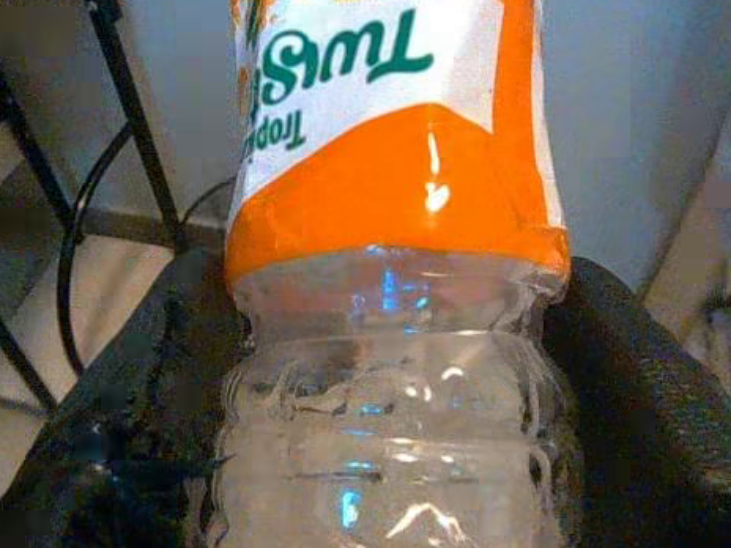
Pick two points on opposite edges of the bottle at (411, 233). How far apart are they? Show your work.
Actual size ≈ 4.1 cm
Edges: (229, 233), (564, 233)
Size in the image = 564 - 229 = 335 px
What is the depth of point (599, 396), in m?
0.071
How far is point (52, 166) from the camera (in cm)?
107.3
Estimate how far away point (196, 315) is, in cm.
7.8
